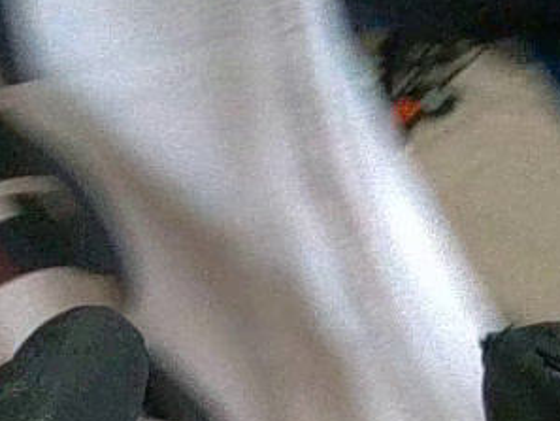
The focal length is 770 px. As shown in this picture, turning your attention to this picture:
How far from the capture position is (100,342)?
0.089m

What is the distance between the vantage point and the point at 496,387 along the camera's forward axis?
0.319 ft

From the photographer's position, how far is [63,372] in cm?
7.8

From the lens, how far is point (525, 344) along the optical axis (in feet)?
0.301
